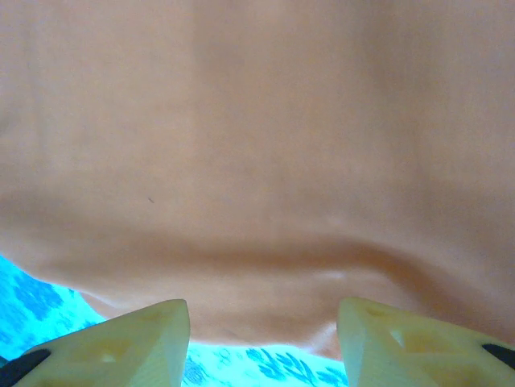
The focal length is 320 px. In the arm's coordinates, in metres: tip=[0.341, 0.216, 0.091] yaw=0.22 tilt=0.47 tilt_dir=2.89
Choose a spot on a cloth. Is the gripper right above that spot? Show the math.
Cloth: pixel (40, 312)
Where the gripper would land: (325, 228)
Gap right in the picture ~ -0.279 m
Gap up in the picture ~ -0.123 m
Picture right, in the arm's axes = (cos(yaw), sin(yaw)) = (cos(0.22), sin(0.22)) = (0.976, 0.218)
Picture up, in the arm's axes = (-sin(yaw), cos(yaw)) = (-0.218, 0.976)
Move = gap right * picture right + gap up * picture up = -0.279 * (0.976, 0.218) + (-0.123) * (-0.218, 0.976) = (-0.245, -0.181) m
Goal = tip + move = (0.341, 0.216) + (-0.245, -0.181) = (0.096, 0.035) m
Length of the move = sqrt((-0.245)**2 + (-0.181)**2) = 0.305 m
Lined up (within 0.02 m)? 0.305 >= 0.02, so no
